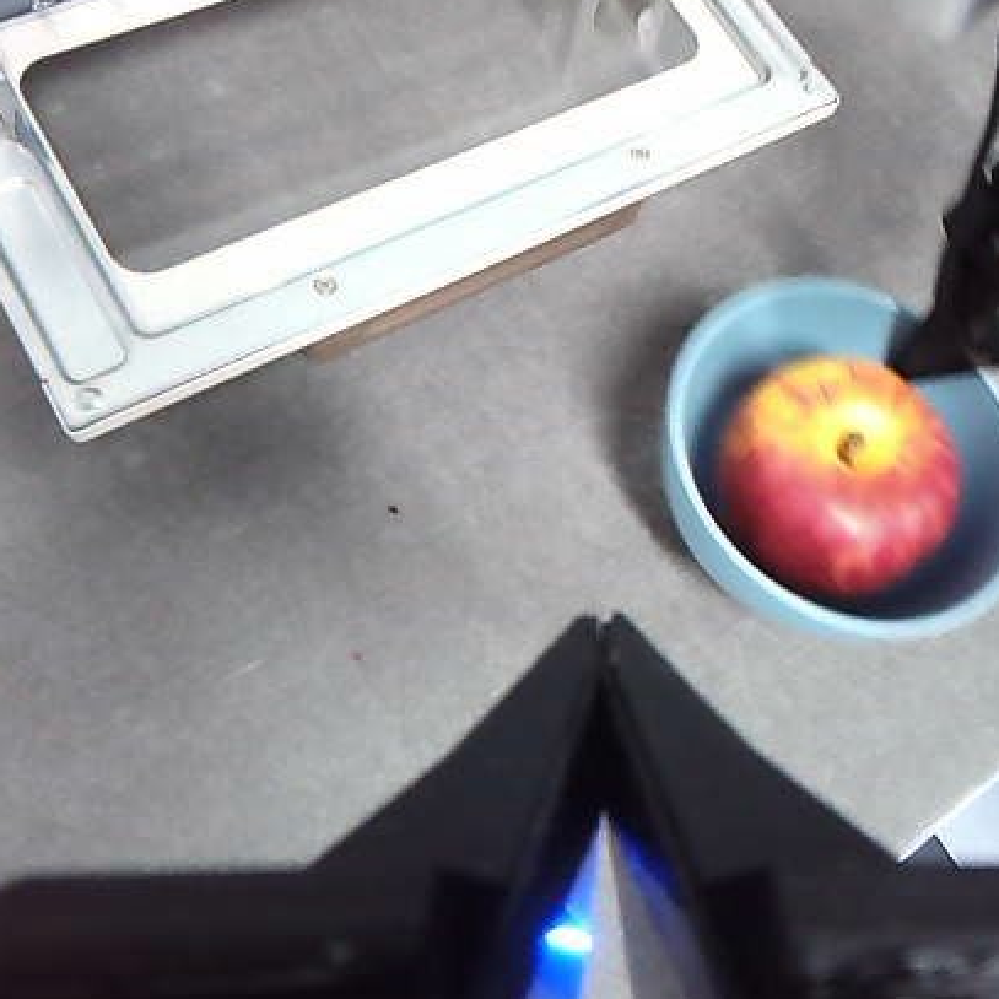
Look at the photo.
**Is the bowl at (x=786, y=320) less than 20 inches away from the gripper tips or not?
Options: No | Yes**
Yes

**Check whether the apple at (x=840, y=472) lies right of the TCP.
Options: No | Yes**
Yes

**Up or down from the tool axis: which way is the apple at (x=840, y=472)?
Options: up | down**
down

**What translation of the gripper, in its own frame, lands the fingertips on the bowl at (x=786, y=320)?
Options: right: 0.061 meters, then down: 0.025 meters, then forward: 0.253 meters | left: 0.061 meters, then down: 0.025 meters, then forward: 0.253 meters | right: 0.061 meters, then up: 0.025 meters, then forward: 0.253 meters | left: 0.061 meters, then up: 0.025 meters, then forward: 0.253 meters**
right: 0.061 meters, then down: 0.025 meters, then forward: 0.253 meters

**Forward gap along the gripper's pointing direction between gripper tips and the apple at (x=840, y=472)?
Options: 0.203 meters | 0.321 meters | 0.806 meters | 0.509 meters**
0.203 meters

